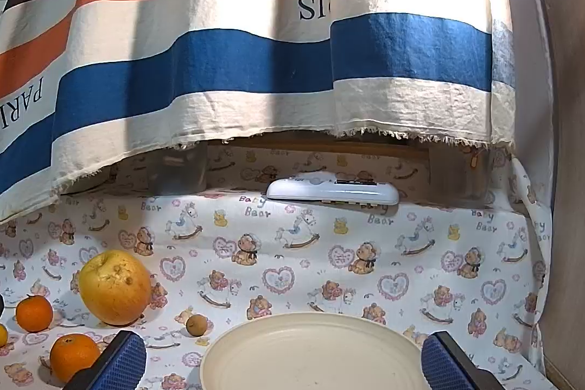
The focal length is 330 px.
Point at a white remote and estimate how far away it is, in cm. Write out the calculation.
Pixel: (325, 187)
Endpoints: (270, 183), (397, 191)
Apparent size = sqrt((397 - 270)^2 + (191 - 183)^2) = 127 px
Real size ≈ 13.5 cm
Distance from the camera = focal length * real size / apparent size = 330 * 13.5 / 127 = 35.1 cm
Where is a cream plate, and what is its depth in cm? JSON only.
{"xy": [312, 383], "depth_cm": 26.5}
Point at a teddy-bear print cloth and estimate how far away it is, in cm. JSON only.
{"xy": [228, 256], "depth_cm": 37.9}
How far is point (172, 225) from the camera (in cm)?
37.5
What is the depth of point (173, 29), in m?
0.279
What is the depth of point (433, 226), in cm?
34.1
